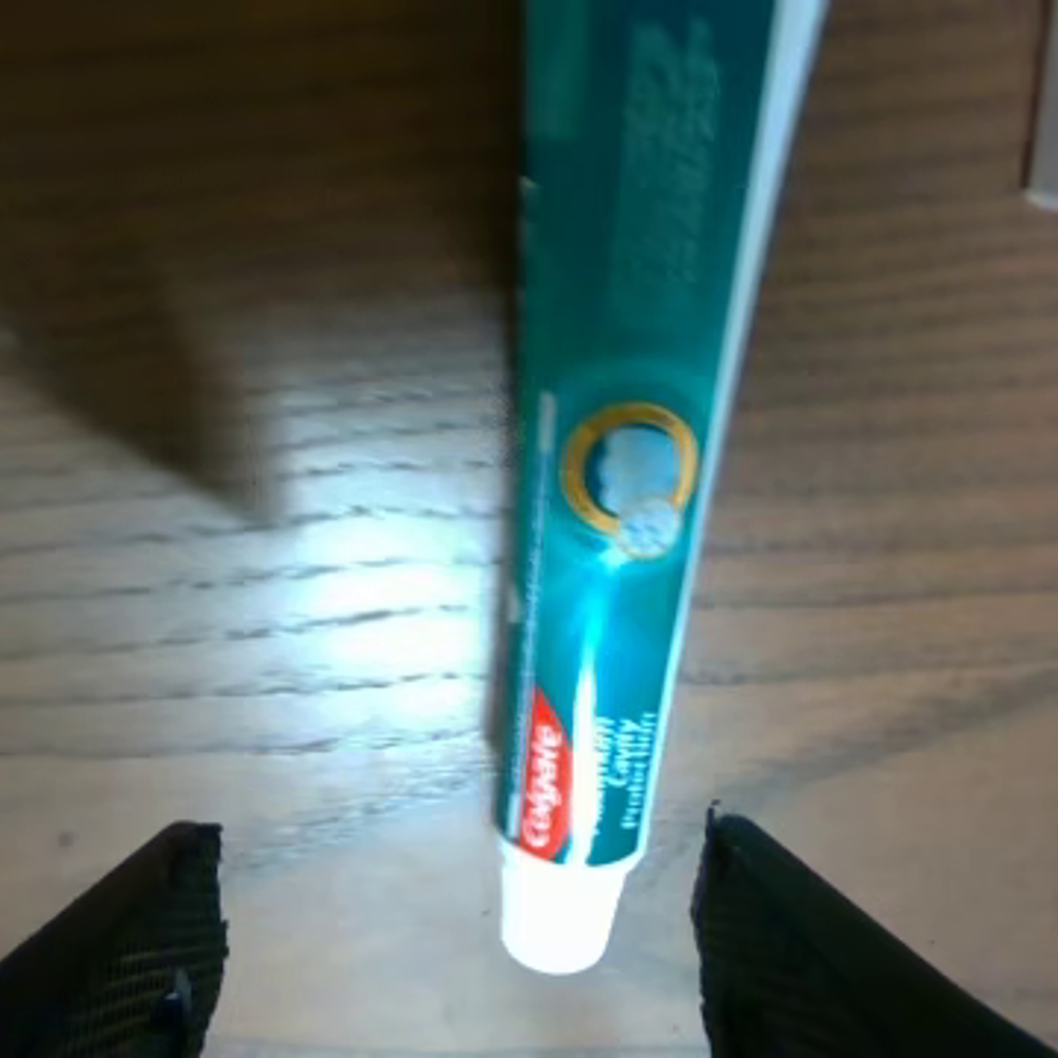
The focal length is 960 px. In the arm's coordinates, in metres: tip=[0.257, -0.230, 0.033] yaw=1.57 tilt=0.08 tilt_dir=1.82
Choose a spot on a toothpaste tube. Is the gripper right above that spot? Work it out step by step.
Toothpaste tube: at (662, 77)
Going straight down, the gripper lands at: (408, 644)
Gap right in the picture ≈ 0.024 m
Gap up in the picture ≈ 0.072 m
Picture right, in the arm's axes = (cos(yaw), sin(yaw)) = (cos(1.57), sin(1.57)) = (0.001, 1.000)
Picture up, in the arm's axes = (-sin(yaw), cos(yaw)) = (-1.000, 0.001)
Move = gap right * picture right + gap up * picture up = 0.024 * (0.001, 1.000) + 0.072 * (-1.000, 0.001) = (-0.072, 0.024) m
Target = tip + move = (0.257, -0.230) + (-0.072, 0.024) = (0.185, -0.206) m
Distance to move = sqrt((-0.072)^2 + 0.024^2) = 0.076 m
Lined up (within 0.02 m)? 0.076 >= 0.02, so no
